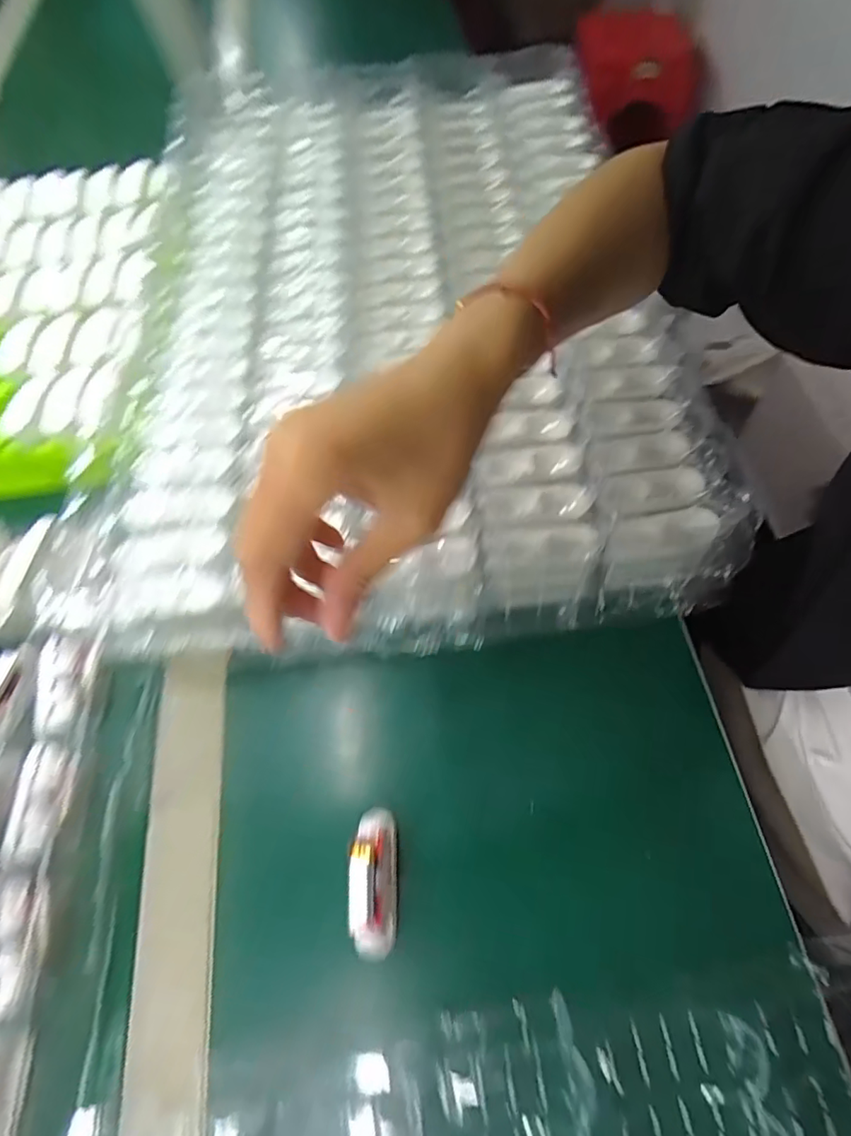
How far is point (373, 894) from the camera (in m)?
0.275
